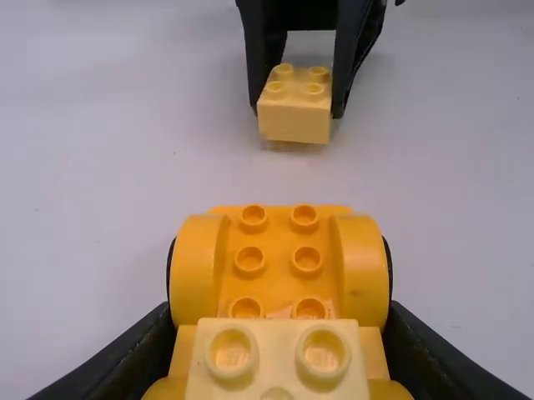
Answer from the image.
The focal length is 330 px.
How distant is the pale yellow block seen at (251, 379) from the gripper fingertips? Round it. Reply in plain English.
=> My estimate: 4 centimeters.
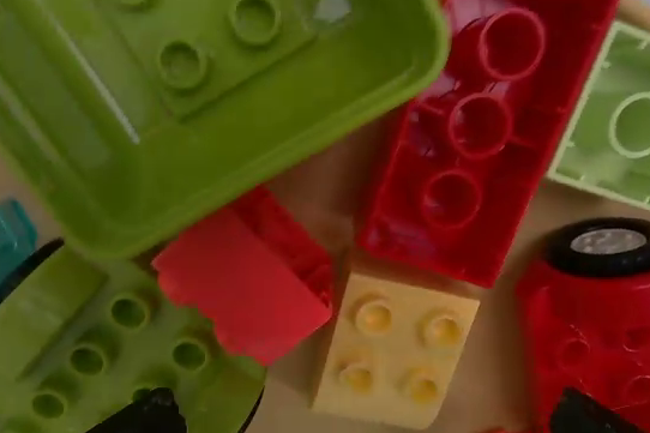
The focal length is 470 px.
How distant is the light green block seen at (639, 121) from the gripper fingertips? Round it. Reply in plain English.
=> My estimate: 9 centimeters.
